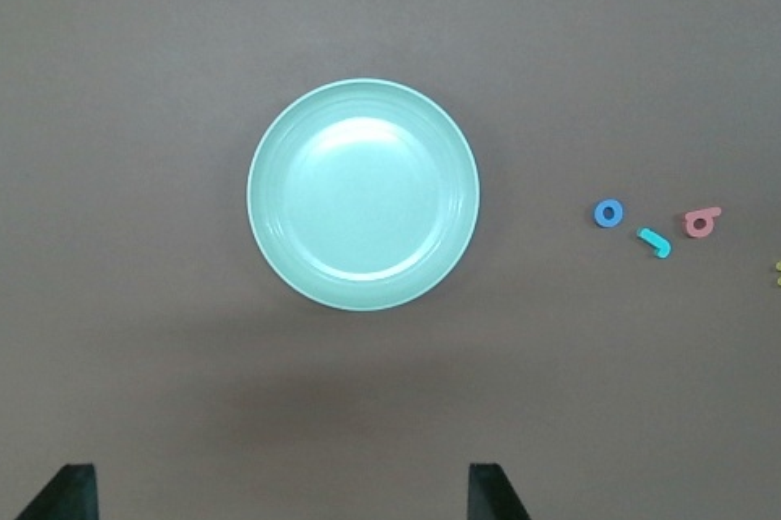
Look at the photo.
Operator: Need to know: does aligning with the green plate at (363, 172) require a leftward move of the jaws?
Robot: No
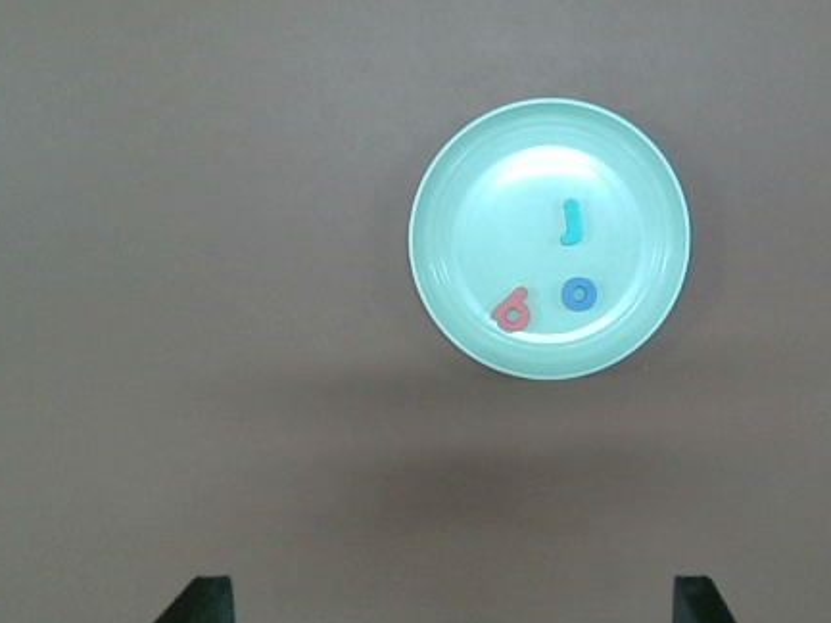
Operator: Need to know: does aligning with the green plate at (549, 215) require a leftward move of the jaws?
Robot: No
